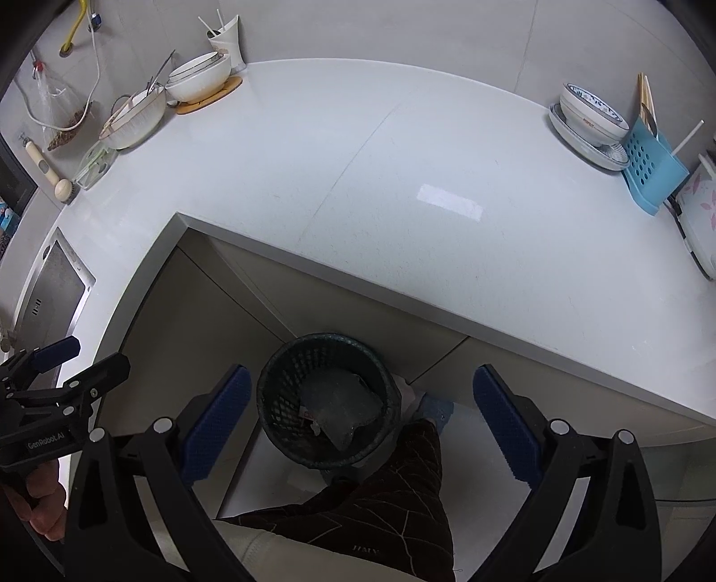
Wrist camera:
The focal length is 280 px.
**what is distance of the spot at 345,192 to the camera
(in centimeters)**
~29.4 cm

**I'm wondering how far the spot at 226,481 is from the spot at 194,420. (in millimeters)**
~1038 mm

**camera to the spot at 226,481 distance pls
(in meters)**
~0.742 m

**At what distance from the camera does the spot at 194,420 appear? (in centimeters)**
~6.8 cm

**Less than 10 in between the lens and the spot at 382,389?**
no

